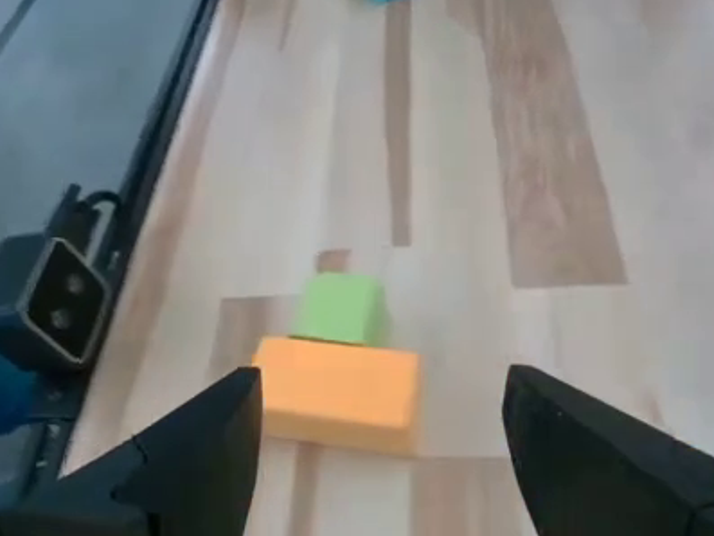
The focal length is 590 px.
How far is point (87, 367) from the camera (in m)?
0.260
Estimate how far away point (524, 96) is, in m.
0.318
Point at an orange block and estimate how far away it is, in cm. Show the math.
Pixel: (340, 394)
Edge pixels: (330, 447), (342, 343)
Size in the image = sqrt((342 - 330)^2 + (447 - 343)^2) = 105 px
Actual size ≈ 3.9 cm
Depth = focal length * actual size / size in the image = 590 * 3.9 / 105 = 21.9 cm
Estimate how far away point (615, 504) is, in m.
0.072
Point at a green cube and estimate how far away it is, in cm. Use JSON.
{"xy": [340, 308], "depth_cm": 22.5}
